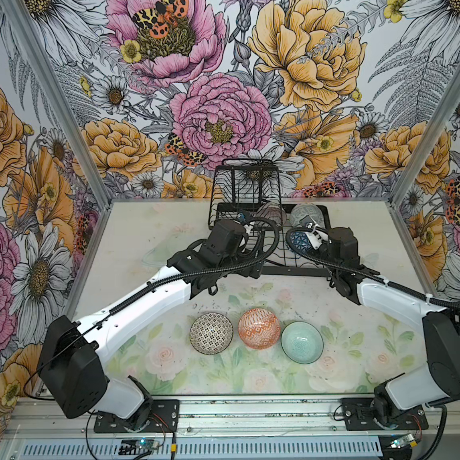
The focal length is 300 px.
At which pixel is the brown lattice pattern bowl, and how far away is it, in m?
(211, 333), 0.879 m
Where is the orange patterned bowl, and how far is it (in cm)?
(259, 328), 89.2 cm
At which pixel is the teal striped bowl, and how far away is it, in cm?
(302, 342), 86.5 cm
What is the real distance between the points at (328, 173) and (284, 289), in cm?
49.7
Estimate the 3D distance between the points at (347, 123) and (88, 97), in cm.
83.8
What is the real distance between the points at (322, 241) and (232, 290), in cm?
34.9
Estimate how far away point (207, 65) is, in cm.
88.2
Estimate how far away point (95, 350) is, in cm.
41.4
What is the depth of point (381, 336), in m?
0.893
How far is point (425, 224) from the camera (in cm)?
109.9
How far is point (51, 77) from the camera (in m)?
0.878
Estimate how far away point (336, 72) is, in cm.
90.4
